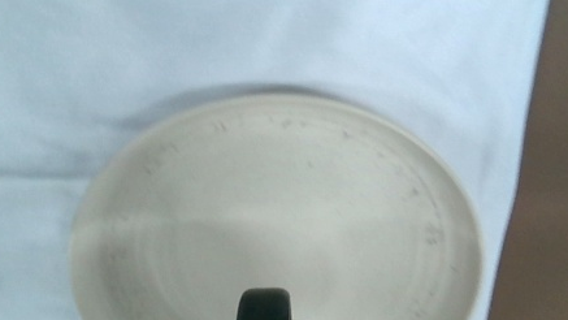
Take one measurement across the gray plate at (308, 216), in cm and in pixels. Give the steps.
Real size ≈ 23.3 cm
Opposite edges: (70, 239), (481, 244)
Size in the image = sqrt((481 - 70)^2 + (244 - 239)^2) = 411 px
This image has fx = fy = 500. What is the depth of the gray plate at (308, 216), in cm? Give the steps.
Depth = focal length * real size / size in the image = 500 * 23.3 / 411 = 28.3 cm
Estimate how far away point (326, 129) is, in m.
0.261
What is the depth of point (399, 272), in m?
0.302
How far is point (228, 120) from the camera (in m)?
0.257
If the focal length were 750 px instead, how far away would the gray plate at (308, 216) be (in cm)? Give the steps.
Depth = focal length * real size / size in the image = 750 * 23.3 / 411 = 42.5 cm
